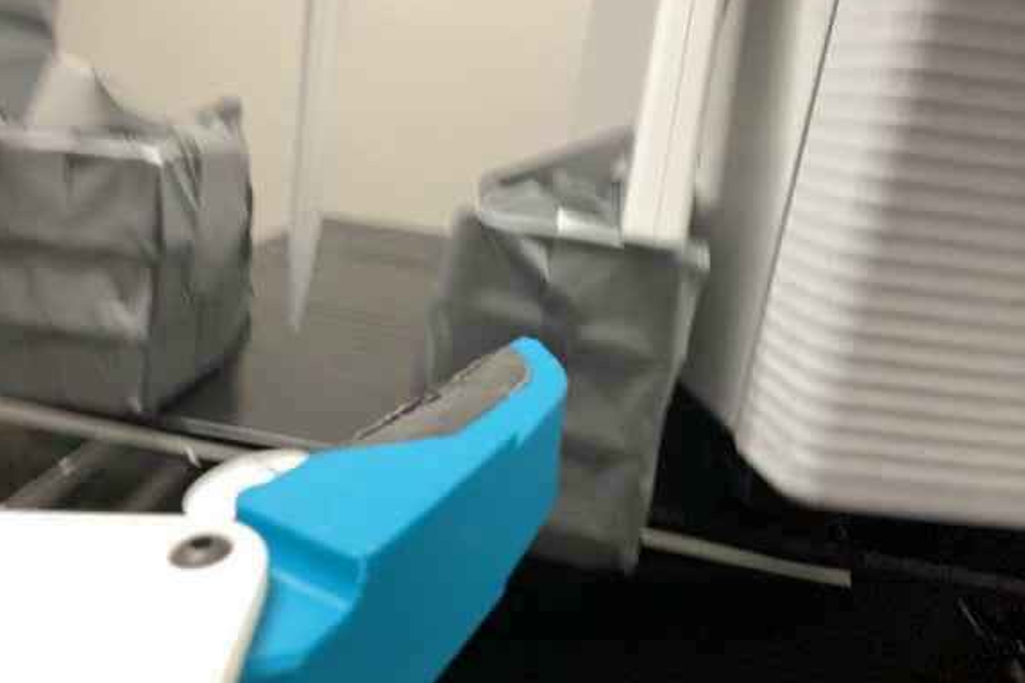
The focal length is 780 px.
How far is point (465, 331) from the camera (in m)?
0.268
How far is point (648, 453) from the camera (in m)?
0.268
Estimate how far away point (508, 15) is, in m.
0.962
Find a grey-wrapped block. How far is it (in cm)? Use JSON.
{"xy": [84, 258], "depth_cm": 31.3}
